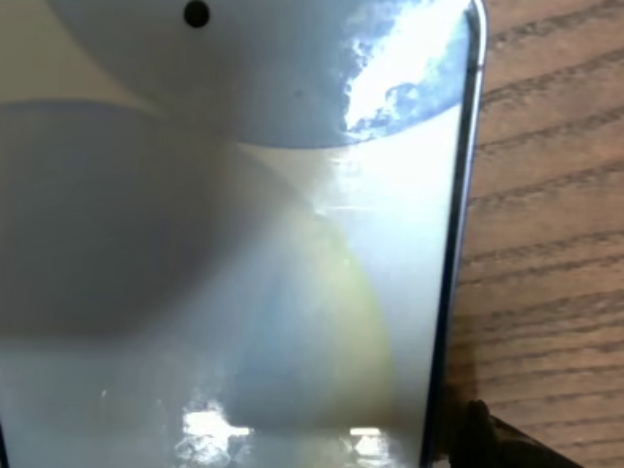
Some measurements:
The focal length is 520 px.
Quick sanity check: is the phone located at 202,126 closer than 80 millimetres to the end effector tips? Yes.
